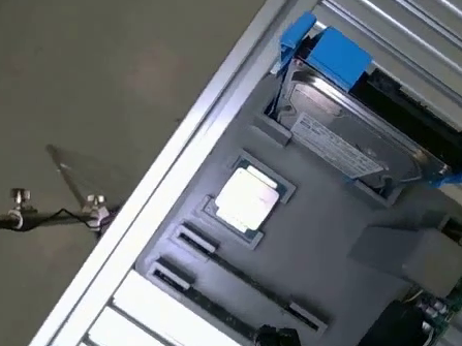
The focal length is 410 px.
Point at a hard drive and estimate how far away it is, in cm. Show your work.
Pixel: (344, 128)
Endpoints: (286, 71), (441, 177)
Span in the image = √((441 - 286)² + (177 - 71)²) = 188 px
True span ≈ 9.8 cm
Depth = focal length × true span / span in the image = 410 × 9.8 / 188 = 21.4 cm
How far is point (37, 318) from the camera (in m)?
1.190
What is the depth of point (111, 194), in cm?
117.8
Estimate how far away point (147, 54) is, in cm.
118.6
